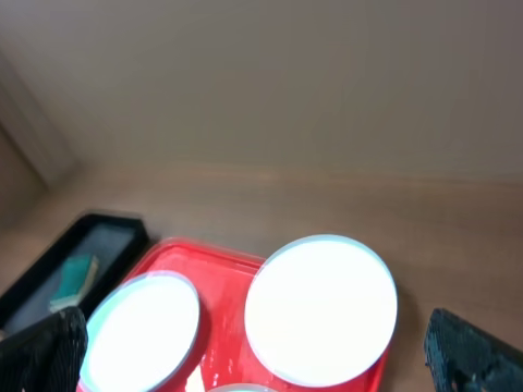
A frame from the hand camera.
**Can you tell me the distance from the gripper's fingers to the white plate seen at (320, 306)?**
Approximately 378 millimeters

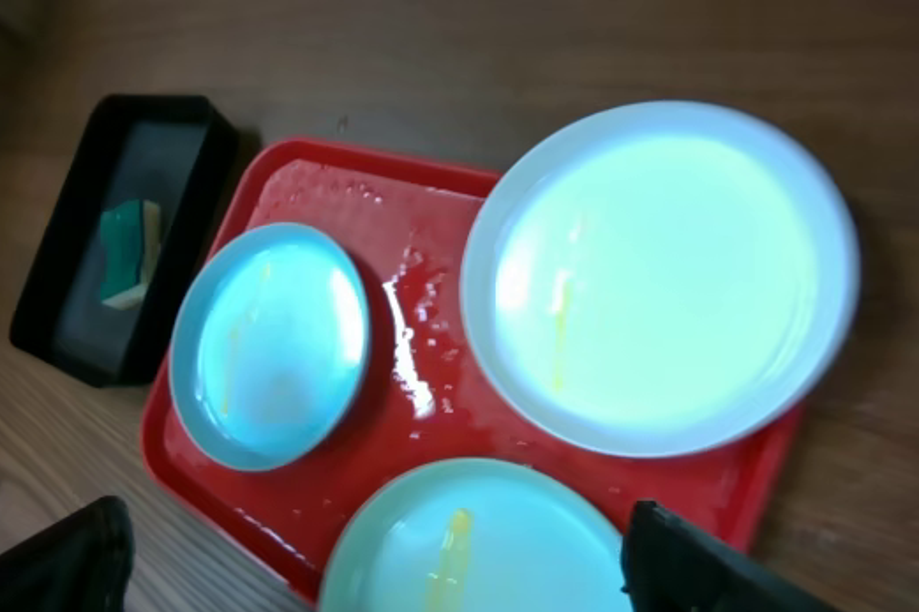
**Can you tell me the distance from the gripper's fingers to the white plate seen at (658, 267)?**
Approximately 276 millimeters

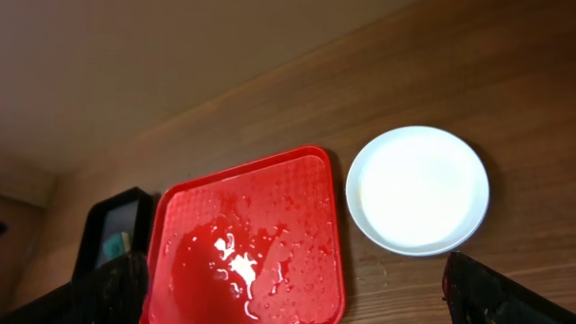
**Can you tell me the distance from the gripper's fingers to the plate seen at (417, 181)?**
Approximately 393 millimeters

